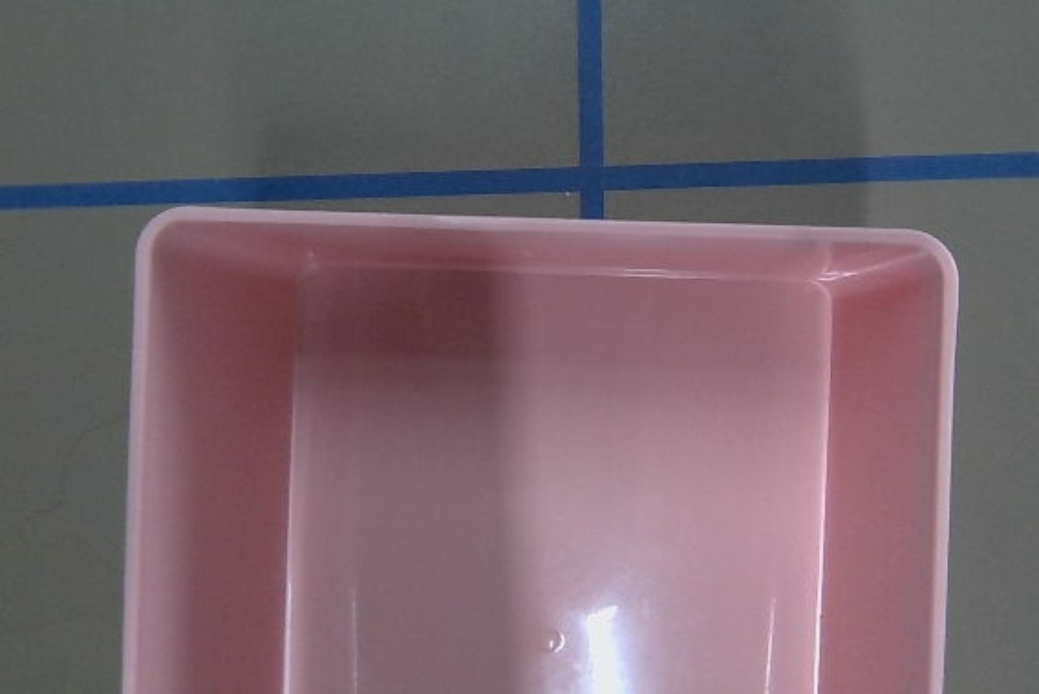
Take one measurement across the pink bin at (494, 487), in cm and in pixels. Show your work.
Real size ≈ 24.7 cm
Opposite edges: (129, 480), (947, 505)
Size in the image = √((947 − 129)² + (505 − 480)²) = 818 px
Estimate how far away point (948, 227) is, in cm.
34.7
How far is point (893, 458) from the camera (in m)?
0.284
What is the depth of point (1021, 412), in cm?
34.7
